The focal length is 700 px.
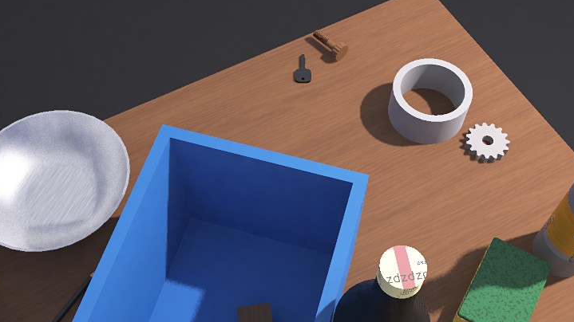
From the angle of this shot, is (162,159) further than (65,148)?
No

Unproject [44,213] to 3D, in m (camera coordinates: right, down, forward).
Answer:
(-0.279, 0.060, 0.801)

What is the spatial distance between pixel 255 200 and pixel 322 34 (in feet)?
0.995

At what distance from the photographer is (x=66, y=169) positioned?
832 mm

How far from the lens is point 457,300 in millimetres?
752

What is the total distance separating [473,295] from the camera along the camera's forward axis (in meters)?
0.722

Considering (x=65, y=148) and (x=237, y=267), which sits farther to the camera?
(x=65, y=148)

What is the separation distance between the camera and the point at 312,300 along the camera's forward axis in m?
0.748

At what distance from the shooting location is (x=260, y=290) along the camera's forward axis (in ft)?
2.474

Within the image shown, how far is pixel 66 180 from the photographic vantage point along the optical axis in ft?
2.702

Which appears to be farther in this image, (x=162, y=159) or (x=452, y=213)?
(x=452, y=213)

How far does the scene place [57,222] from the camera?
79.5 cm

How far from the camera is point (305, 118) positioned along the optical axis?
87.5 centimetres

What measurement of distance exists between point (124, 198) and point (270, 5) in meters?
1.212

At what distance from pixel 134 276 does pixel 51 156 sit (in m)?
0.256

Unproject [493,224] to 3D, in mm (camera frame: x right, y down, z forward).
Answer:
(234, 72, 799)

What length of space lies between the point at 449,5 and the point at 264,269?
1.357m
